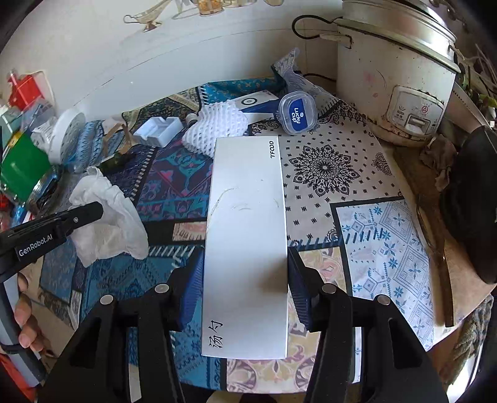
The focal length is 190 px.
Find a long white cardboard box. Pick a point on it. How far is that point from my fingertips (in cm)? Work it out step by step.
Where the fingertips would meet: at (244, 256), depth: about 12.9 cm
Long white cardboard box: at (245, 283), depth: about 10.5 cm
Ahead = object depth - fingertip depth = 10.5 - 12.9 = -2.4 cm
Right of the fingertips: about 0.0 cm
Down from the fingertips: about 1.0 cm
Distance = sqrt(ahead^2 + right^2 + down^2) = sqrt((-2.4)^2 + 0.0^2 + 1.0^2) = 2.6 cm
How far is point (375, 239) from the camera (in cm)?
18.4
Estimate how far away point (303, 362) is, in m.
0.133
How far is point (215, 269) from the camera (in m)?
0.109
